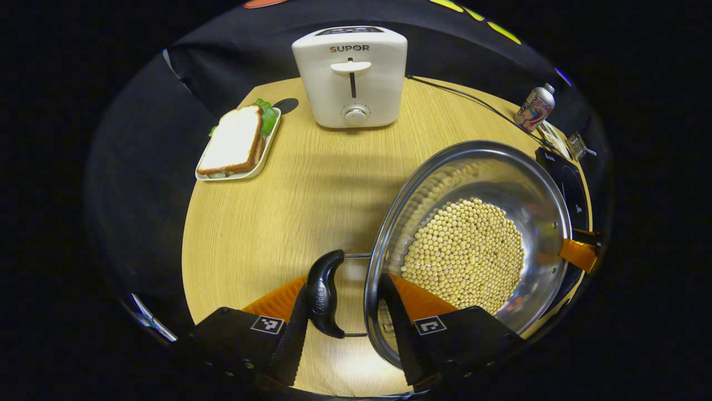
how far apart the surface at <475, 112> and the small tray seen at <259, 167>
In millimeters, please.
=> ~394mm.
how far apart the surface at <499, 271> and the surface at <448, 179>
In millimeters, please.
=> ~151mm.
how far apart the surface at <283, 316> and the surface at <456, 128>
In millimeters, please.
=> ~329mm.
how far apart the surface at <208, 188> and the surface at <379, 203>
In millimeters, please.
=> ~265mm.
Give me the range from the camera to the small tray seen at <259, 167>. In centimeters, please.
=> ~20.4cm.
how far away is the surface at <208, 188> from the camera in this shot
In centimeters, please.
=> ~21.5cm.
